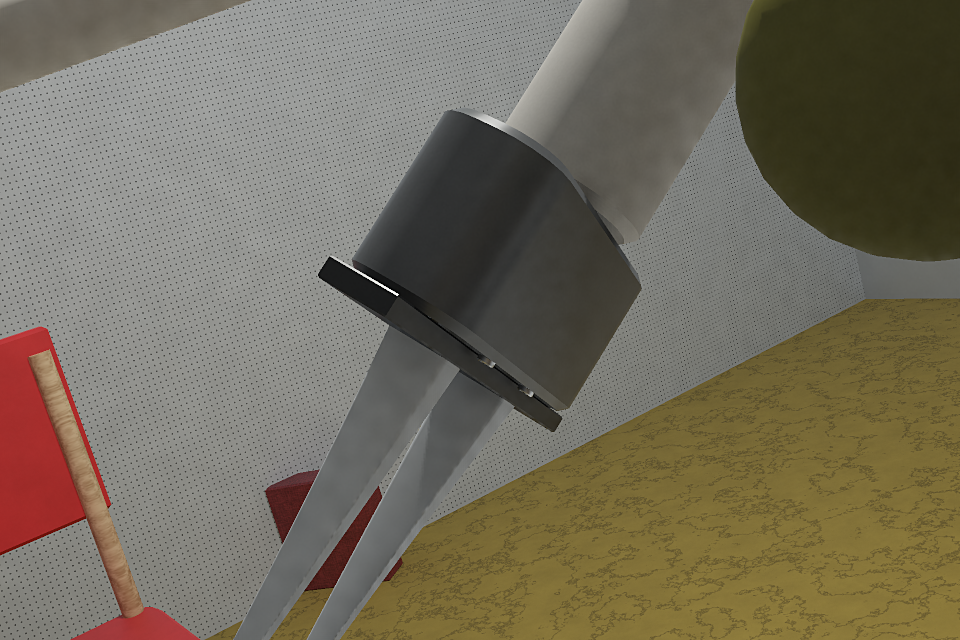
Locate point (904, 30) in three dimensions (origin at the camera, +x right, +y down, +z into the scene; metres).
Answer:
(0.062, -0.042, 0.164)

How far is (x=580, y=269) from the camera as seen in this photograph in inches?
11.84

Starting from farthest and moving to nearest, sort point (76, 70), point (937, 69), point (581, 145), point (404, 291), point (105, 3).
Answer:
point (76, 70) > point (581, 145) > point (404, 291) > point (937, 69) > point (105, 3)

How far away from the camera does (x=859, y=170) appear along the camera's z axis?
0.17 m

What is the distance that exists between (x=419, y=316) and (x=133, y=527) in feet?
7.53

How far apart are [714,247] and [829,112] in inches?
126.23

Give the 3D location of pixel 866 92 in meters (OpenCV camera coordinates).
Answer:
(0.058, -0.034, 0.168)

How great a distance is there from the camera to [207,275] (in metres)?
2.47

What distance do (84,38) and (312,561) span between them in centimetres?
17.5

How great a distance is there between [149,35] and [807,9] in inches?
3.90

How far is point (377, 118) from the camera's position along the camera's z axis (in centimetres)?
269.5

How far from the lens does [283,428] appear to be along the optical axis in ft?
8.44

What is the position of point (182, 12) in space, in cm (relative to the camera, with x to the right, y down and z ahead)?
(-3.9, -4.0, 14.5)

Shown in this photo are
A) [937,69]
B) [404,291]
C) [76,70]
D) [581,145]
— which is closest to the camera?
[937,69]

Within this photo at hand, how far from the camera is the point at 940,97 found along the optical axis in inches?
6.44

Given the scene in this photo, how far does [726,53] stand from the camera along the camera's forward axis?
302 millimetres

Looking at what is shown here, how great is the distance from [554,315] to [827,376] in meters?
2.89

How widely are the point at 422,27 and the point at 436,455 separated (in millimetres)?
2554

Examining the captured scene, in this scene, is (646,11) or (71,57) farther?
(646,11)

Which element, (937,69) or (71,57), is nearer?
(71,57)

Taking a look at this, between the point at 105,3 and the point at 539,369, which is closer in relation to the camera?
the point at 105,3

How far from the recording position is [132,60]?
2.38 meters

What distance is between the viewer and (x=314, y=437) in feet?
8.58
